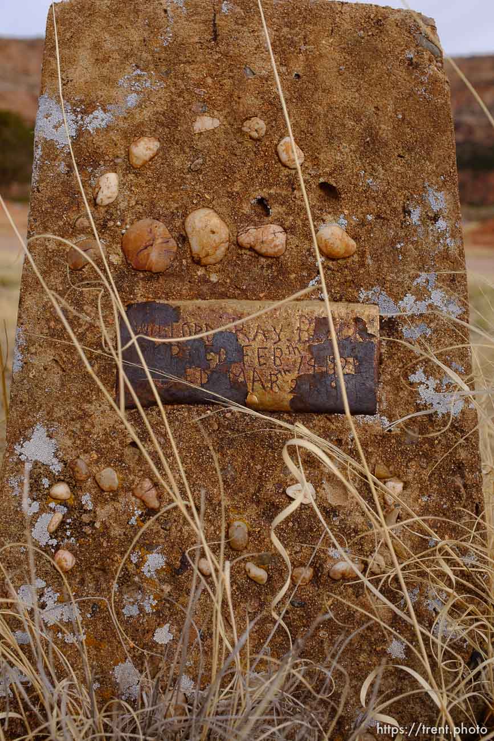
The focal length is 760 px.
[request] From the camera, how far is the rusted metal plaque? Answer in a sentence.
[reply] The depth of the rusted metal plaque is 0.588 m.
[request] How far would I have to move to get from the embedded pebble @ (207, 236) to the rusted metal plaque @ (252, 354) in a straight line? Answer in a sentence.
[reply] The vector from the embedded pebble @ (207, 236) to the rusted metal plaque @ (252, 354) has a length of 0.100 m.
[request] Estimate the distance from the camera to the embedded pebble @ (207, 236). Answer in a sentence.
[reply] The camera depth at the embedded pebble @ (207, 236) is 0.598 m.
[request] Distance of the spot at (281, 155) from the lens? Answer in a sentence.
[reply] In camera coordinates, the spot at (281, 155) has a depth of 0.616 m.
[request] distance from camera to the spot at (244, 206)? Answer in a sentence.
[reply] From where the picture was taken, the spot at (244, 206) is about 0.613 m away.
